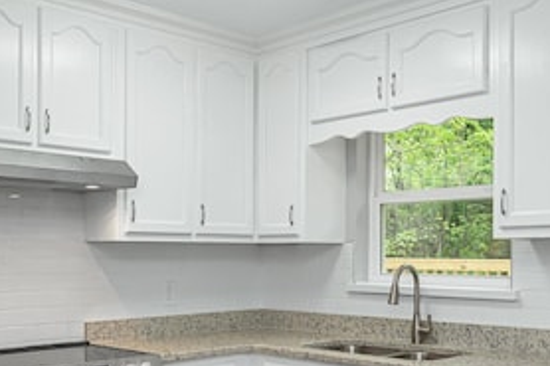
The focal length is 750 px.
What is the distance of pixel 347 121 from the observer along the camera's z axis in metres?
3.69

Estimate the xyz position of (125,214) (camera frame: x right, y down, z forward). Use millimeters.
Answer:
(-692, 153, 3546)

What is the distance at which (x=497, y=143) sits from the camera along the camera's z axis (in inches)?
120

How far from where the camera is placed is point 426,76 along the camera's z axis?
132 inches

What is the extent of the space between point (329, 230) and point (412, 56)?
1.05 m

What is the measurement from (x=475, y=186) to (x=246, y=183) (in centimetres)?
121

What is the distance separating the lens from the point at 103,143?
3.49 metres

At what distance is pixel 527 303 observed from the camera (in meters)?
3.21

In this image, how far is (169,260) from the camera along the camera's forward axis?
13.4 feet

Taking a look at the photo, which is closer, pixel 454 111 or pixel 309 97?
pixel 454 111

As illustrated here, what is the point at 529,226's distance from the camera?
290 cm

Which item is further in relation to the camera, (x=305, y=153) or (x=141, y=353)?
(x=305, y=153)

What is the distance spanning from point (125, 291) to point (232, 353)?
71 centimetres

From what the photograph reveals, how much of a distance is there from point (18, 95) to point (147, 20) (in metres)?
0.77

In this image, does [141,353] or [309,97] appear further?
[309,97]

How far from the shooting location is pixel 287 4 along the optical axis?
11.8 ft

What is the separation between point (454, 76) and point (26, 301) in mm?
2167

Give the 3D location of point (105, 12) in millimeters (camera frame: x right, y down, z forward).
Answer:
(-763, -762, 3559)

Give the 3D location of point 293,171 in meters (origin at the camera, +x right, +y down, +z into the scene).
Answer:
(0.10, -0.06, 3.94)

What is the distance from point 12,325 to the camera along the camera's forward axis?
11.2ft

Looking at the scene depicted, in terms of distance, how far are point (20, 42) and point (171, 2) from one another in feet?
2.31
